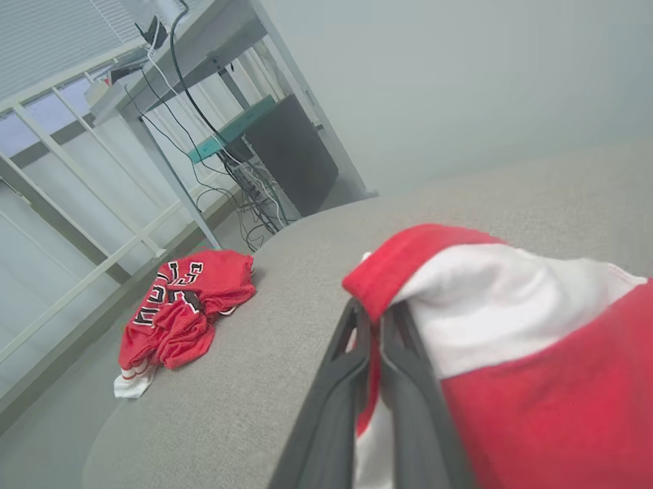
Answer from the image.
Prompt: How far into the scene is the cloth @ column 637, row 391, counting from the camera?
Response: 0.12 m.

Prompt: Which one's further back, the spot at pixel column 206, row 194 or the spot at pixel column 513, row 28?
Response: The spot at pixel column 206, row 194.

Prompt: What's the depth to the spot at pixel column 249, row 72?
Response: 2.97 m.

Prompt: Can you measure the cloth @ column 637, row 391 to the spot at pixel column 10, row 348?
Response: 2.65 m.

